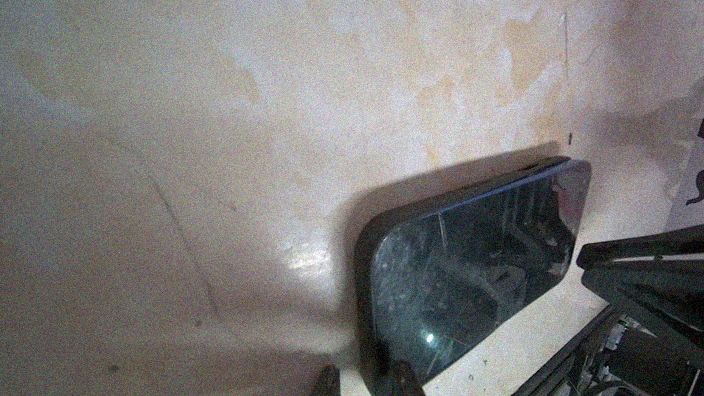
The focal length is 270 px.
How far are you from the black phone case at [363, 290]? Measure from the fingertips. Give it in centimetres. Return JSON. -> {"result_cm": 3.4}
